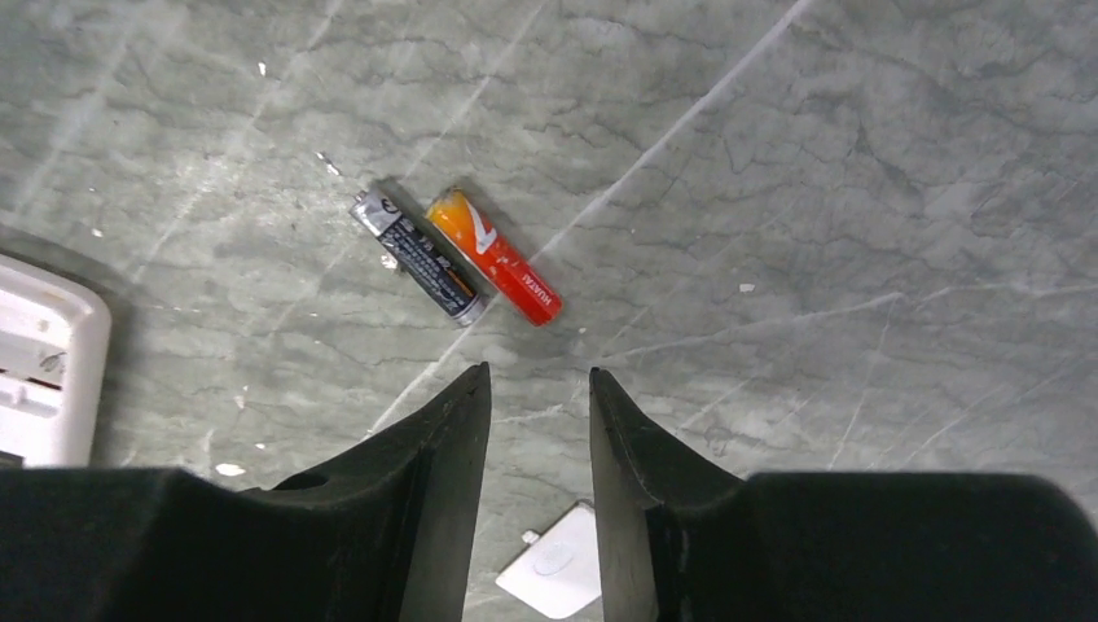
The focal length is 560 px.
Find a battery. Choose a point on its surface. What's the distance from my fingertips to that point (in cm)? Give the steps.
Where the fingertips would meet: pixel (537, 379), depth ≈ 14.9 cm
Battery: pixel (376, 213), depth ≈ 13.5 cm
Ahead = object depth - fingertip depth = 13.5 - 14.9 = -1.4 cm
Right of the fingertips ≈ -3.8 cm
Down from the fingertips ≈ -4.2 cm
Distance = sqrt(ahead^2 + right^2 + down^2) = sqrt((-1.4)^2 + (-3.8)^2 + (-4.2)^2) = 5.8 cm
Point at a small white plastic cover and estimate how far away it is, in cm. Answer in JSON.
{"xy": [550, 577], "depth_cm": 20.4}
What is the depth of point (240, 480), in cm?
18.3
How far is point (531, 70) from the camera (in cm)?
13.1
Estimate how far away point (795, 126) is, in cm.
14.0
